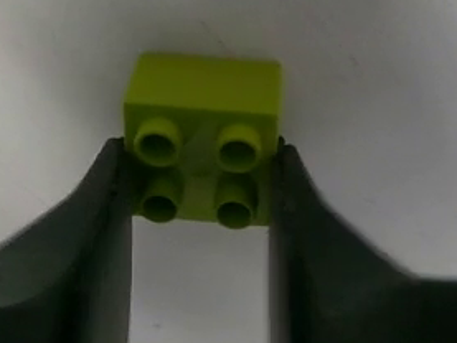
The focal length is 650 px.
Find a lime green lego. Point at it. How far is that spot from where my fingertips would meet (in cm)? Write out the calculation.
Where the fingertips would meet: at (209, 156), depth ≈ 14.9 cm
Lime green lego: at (200, 116), depth ≈ 13.0 cm
Forward = object depth - fingertip depth = 13.0 - 14.9 = -1.9 cm
Right of the fingertips ≈ -0.1 cm
Down from the fingertips ≈ -1.0 cm
Total distance = √(forward² + right² + down²) = √((-1.9)² + (-0.1)² + (-1.0)²) = 2.1 cm
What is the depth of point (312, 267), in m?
0.09
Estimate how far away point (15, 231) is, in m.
0.09
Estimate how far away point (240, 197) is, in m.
0.14
